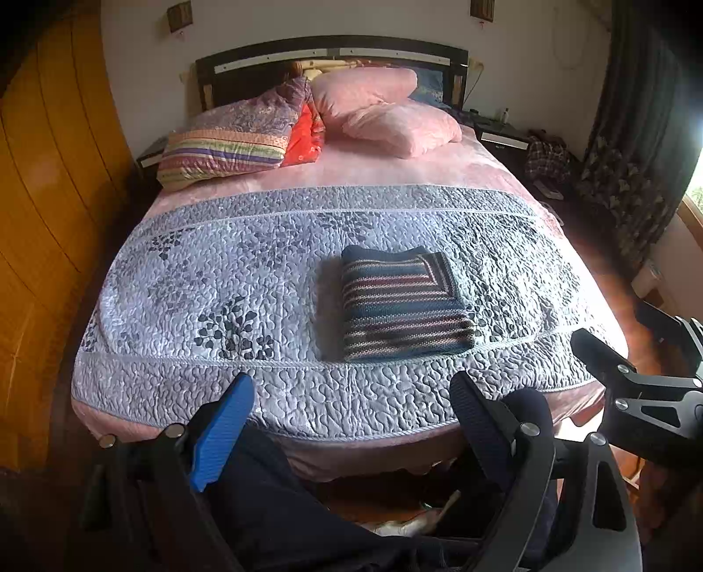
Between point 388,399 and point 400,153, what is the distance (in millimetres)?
961

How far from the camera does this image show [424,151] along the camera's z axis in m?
1.01

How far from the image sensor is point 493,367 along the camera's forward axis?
1.592ft

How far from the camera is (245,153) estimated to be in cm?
80.8

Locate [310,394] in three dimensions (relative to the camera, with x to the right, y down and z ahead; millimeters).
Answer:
(-74, 174, 467)

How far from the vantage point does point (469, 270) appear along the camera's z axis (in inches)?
25.50

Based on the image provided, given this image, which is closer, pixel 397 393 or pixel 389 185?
pixel 397 393

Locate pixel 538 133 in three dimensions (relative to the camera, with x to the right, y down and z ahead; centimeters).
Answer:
(163.6, -144.4, 158.5)

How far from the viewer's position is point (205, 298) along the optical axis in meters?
0.59

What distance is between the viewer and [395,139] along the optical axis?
3.128 ft

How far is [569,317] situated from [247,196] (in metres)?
1.08

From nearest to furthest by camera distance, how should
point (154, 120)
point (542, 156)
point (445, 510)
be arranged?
point (445, 510)
point (154, 120)
point (542, 156)

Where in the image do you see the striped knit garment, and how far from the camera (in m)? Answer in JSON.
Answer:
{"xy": [402, 302], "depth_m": 0.524}

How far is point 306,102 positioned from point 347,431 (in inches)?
46.81

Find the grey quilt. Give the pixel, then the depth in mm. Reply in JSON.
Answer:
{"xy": [220, 264], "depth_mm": 654}

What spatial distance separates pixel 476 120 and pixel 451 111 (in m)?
0.29

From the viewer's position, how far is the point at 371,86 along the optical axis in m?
0.95

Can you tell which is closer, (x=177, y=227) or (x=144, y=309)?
(x=144, y=309)

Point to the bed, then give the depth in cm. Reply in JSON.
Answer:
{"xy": [308, 409], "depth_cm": 44.4}

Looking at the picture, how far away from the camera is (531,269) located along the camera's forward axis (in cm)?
66.0
